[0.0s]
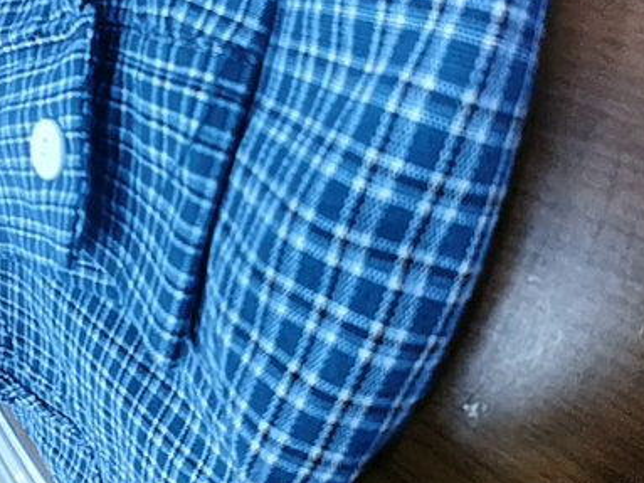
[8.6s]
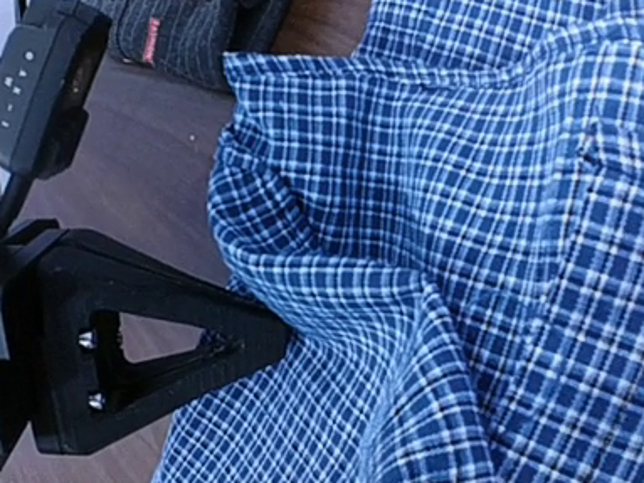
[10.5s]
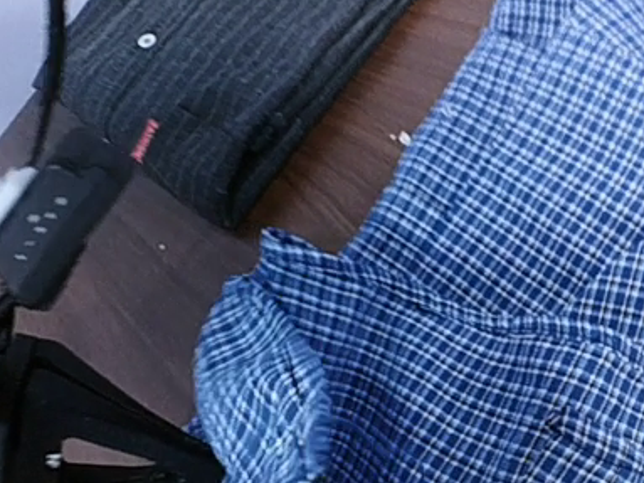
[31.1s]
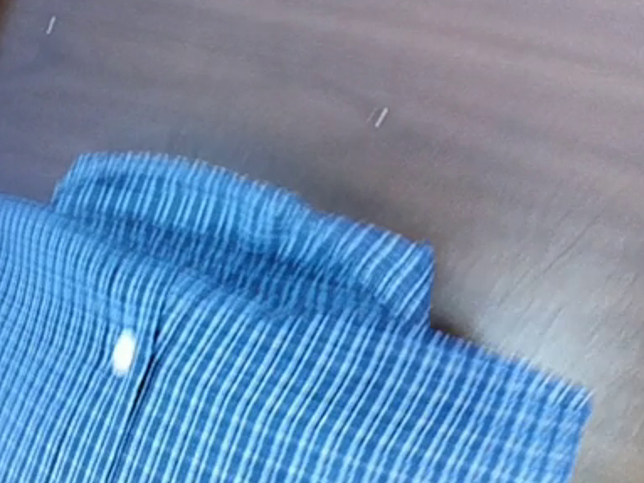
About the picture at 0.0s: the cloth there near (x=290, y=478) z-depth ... 7.1 centimeters.
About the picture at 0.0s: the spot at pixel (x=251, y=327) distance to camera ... 7.4 centimeters.
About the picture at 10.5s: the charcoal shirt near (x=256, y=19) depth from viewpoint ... 30.9 centimeters.
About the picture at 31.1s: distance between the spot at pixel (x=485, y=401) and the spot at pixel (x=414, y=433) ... 2.3 centimeters.
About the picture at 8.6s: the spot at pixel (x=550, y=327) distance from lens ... 11.1 centimeters.
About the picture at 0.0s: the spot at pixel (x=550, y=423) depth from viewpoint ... 6.7 centimeters.
